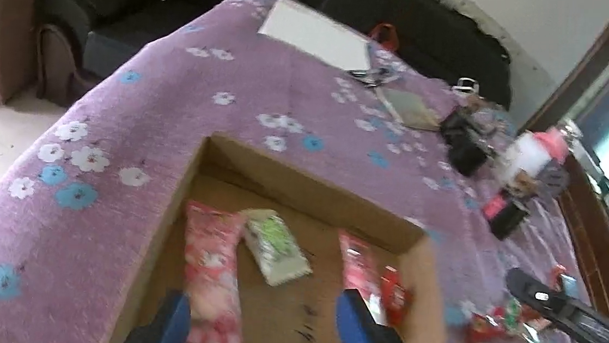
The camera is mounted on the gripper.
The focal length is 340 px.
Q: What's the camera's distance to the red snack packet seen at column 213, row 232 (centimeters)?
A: 21.2 cm or so.
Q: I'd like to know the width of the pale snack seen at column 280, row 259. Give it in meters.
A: It's about 0.030 m across.
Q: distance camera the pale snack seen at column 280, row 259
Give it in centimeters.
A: That's 21.8 cm.
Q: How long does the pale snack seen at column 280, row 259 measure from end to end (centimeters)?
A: Somewhere around 5.5 cm.
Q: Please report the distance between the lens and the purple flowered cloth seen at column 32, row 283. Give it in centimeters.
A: About 15.6 cm.
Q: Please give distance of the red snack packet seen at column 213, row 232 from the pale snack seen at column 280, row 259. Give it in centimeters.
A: That's roughly 4.7 cm.
